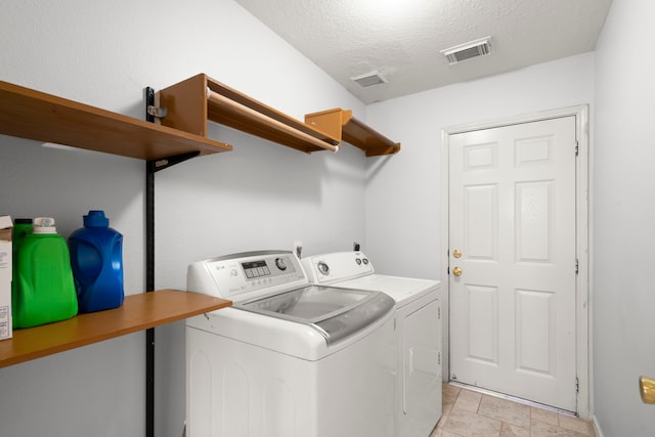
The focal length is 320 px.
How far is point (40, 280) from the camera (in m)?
0.88
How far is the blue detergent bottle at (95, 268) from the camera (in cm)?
103.2
